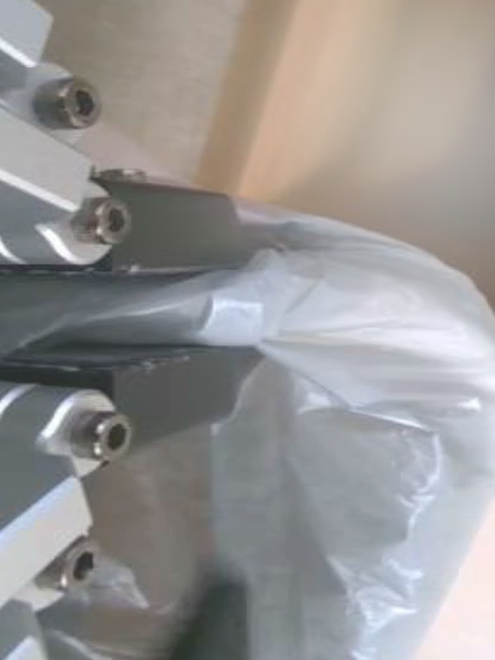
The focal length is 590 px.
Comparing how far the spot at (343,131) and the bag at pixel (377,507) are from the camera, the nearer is the bag at pixel (377,507).
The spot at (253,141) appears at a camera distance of 45.1 cm.
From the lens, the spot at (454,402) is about 13.7 cm away.
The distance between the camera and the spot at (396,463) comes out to 14.9 cm.
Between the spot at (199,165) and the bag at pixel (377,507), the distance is 41.5 cm.
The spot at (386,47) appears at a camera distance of 45.1 cm.
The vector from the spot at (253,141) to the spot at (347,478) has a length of 35.1 cm.
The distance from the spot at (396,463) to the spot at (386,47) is 40.7 cm.
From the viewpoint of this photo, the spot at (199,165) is 51.7 cm away.
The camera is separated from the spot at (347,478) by 15.7 cm.
